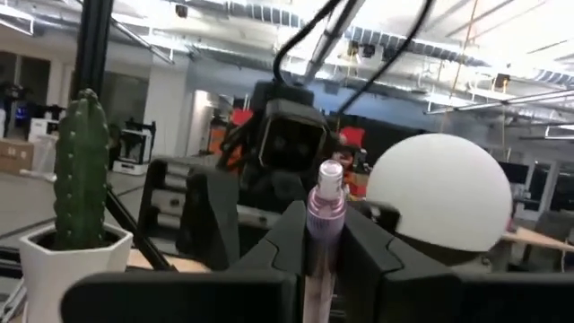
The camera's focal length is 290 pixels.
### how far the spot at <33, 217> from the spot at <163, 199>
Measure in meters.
3.61 m

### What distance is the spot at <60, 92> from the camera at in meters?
4.63 m

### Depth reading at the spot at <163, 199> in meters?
0.20 m

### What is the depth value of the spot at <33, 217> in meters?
2.81 m

